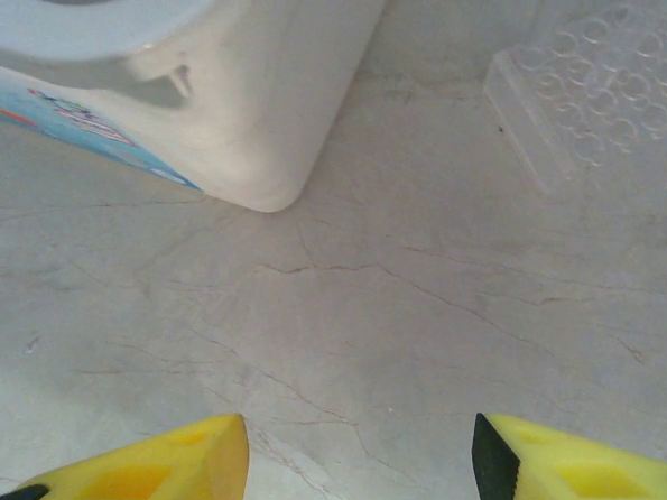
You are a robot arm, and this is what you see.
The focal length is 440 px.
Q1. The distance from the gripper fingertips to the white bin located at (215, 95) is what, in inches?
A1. roughly 3.9 inches

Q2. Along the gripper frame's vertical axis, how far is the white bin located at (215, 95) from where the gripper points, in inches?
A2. up 2.4 inches

